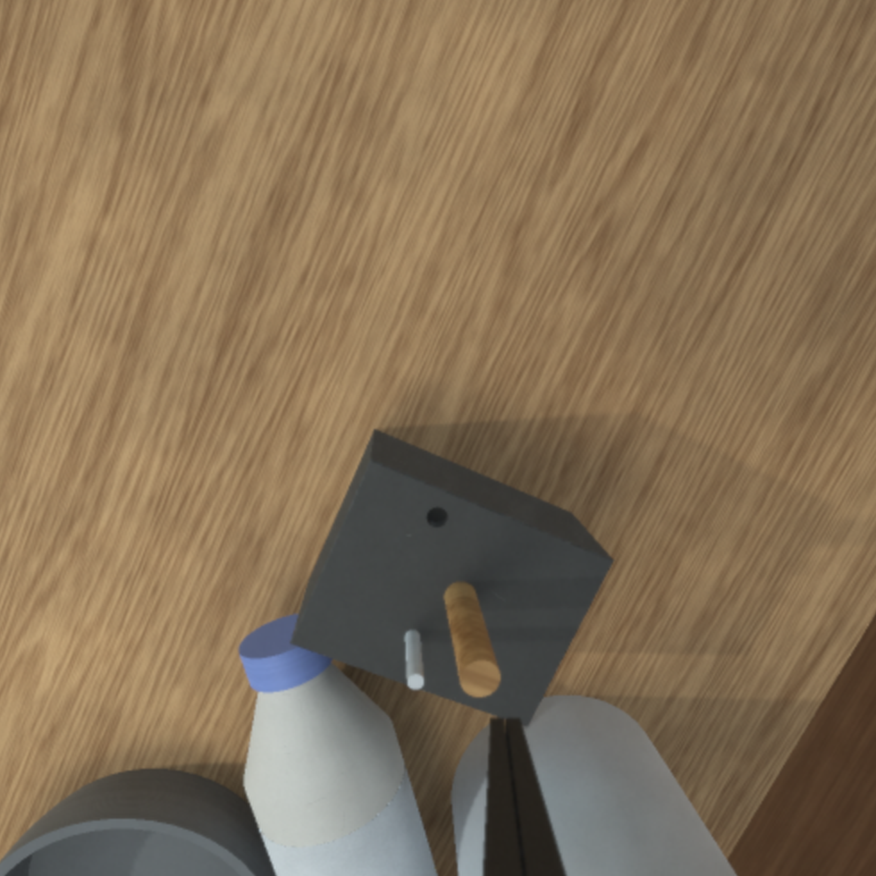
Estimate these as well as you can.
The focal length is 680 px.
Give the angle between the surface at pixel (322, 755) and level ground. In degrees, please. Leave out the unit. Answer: 30
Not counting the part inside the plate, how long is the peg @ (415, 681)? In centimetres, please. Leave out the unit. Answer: 2.7
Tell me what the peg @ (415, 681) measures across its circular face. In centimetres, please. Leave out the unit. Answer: 0.5
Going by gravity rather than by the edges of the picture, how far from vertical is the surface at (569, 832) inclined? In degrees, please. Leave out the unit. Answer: 1
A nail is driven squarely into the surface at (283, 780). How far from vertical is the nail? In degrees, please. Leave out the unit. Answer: 31
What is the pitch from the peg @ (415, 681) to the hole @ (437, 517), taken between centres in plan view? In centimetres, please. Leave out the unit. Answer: 4.0
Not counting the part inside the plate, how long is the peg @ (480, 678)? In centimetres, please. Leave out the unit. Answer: 4.9
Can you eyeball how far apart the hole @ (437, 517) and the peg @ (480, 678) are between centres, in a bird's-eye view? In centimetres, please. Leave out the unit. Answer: 2.7
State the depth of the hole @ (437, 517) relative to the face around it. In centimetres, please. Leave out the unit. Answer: 0.6
